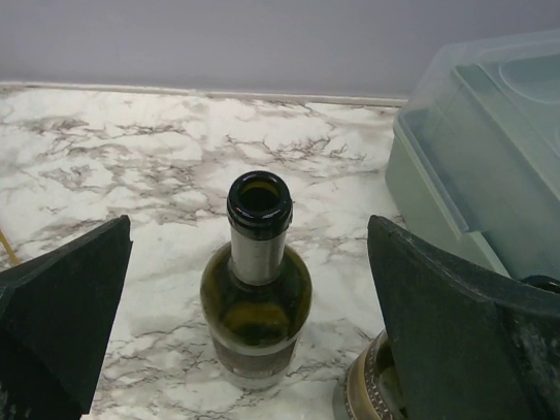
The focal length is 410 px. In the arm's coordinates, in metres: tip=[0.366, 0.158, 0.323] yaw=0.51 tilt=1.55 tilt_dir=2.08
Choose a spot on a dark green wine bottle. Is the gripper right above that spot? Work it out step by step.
Dark green wine bottle: pixel (256, 286)
Spot straight below the gripper: (251, 334)
Gap right in the picture ≈ 0.003 m
Gap up in the picture ≈ 0.016 m
Picture right, in the arm's axes = (cos(yaw), sin(yaw)) = (cos(0.51), sin(0.51)) = (0.873, 0.488)
Picture up, in the arm's axes = (-sin(yaw), cos(yaw)) = (-0.488, 0.873)
Move = gap right · picture right + gap up · picture up = 0.003 · (0.873, 0.488) + 0.016 · (-0.488, 0.873) = (-0.005, 0.015) m
Goal = tip + move = (0.366, 0.158) + (-0.005, 0.015) = (0.361, 0.173) m
Distance to move = √((-0.005)² + 0.015²) = 0.016 m
Lined up (within 0.02 m)? 0.016 < 0.02, so yes
